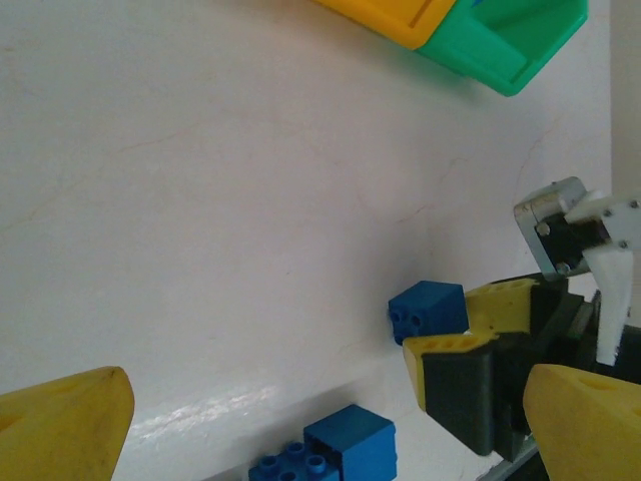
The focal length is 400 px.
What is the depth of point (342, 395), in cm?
23.1
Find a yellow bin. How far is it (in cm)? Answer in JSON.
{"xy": [408, 22], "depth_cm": 21.3}
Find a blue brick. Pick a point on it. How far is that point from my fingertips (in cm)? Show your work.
Where the fingertips would meet: pixel (327, 386), depth ≈ 9.4 cm
Blue brick: pixel (431, 310), depth ≈ 23.2 cm
Forward = object depth - fingertip depth = 23.2 - 9.4 = 13.8 cm
Right of the fingertips ≈ 6.3 cm
Down from the fingertips ≈ 0.7 cm
Straight-line distance = √(forward² + right² + down²) = √(13.8² + 6.3² + 0.7²) = 15.2 cm
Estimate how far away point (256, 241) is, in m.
0.19
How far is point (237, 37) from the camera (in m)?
0.19
